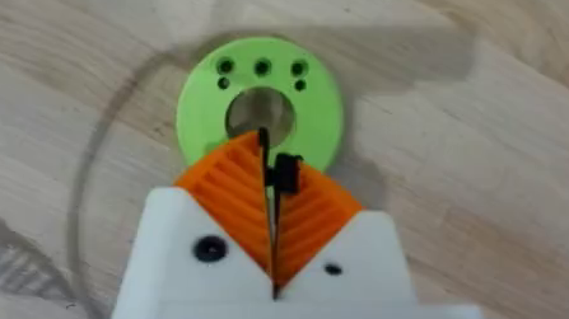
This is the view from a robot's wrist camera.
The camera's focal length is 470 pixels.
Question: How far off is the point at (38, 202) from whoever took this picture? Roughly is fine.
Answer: 257 mm

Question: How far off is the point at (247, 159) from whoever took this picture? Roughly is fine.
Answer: 178 mm

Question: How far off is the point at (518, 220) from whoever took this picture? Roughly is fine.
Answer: 289 mm

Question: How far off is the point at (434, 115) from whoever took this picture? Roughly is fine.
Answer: 271 mm

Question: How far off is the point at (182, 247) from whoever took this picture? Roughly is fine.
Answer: 141 mm

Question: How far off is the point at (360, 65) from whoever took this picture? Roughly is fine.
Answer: 261 mm

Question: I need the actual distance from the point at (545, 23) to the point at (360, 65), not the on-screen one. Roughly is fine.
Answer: 109 mm

